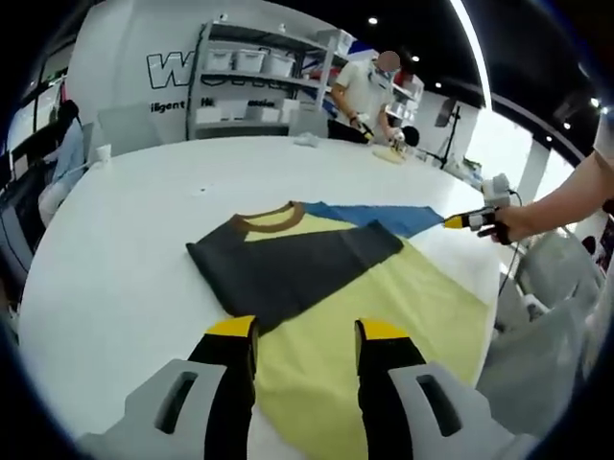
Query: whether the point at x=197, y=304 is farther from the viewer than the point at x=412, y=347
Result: yes
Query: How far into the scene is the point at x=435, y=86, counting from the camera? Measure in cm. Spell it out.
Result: three hundred eighty-five centimetres
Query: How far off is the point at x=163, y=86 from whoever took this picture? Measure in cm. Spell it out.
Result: one hundred forty-one centimetres
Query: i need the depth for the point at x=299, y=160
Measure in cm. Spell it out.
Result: seventy centimetres
